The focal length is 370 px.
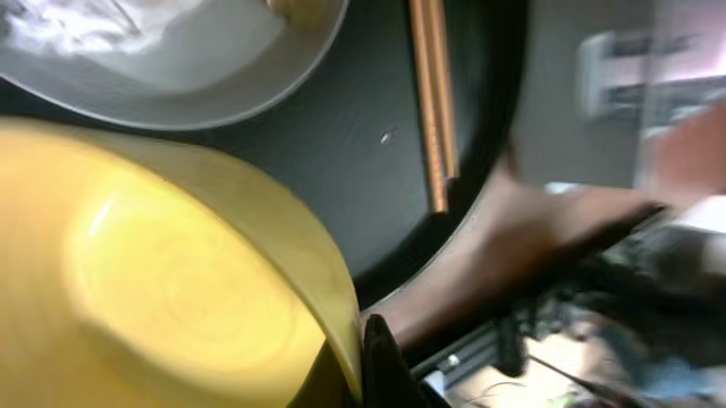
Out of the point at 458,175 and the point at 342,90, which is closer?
the point at 342,90

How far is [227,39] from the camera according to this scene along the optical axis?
19.3 cm

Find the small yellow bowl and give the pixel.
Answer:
(159, 282)

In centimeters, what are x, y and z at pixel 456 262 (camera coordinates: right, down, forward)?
(8.6, 5.3, 34.0)

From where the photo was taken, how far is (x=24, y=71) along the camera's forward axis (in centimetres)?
14.8

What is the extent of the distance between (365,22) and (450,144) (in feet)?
0.37

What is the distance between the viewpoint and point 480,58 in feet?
0.93

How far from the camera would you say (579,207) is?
42.2 centimetres

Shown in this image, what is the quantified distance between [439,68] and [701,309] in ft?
1.06

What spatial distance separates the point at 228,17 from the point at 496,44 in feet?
0.66

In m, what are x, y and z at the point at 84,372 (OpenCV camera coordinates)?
(-0.092, 0.055, 0.120)

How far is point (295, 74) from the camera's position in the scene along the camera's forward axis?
0.20m

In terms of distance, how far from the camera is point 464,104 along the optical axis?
0.946ft

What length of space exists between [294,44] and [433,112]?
11.6cm

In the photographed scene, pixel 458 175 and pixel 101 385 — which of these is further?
pixel 458 175

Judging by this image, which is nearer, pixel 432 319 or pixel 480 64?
pixel 480 64

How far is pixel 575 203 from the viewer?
41.6 centimetres

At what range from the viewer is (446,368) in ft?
1.14
